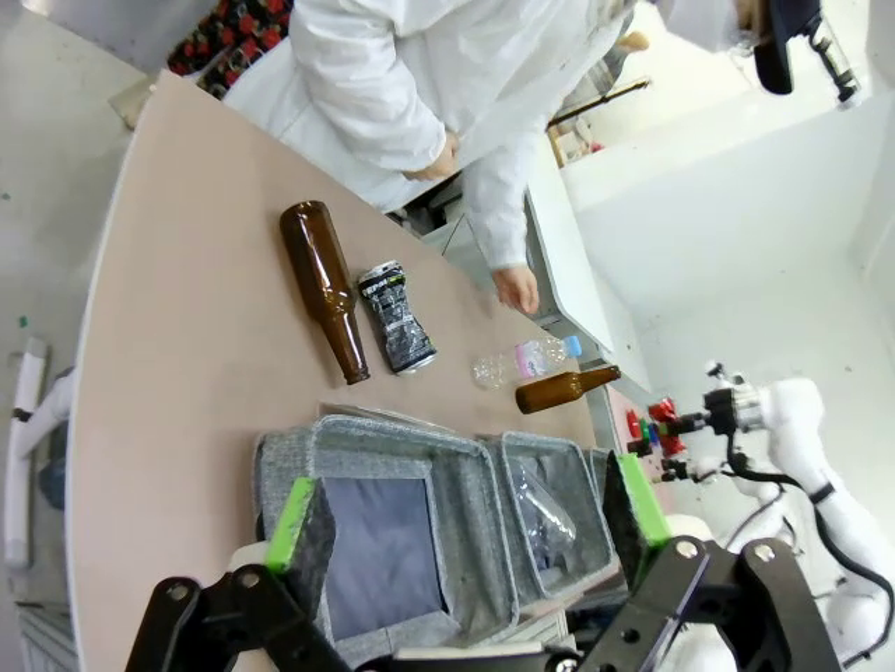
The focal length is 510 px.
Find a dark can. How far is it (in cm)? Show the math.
Position in the image: (396, 315)
Edges: (375, 269), (416, 370)
Size in pixels = sqrt((416 - 375)^2 + (370 - 269)^2) = 109 px
Physical size: about 12.7 cm
Distance = focal length * physical size / size in pixels = 510 * 12.7 / 109 = 59.4 cm
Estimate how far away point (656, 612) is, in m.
0.076
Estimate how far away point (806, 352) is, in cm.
265.7
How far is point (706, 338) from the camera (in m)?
3.129
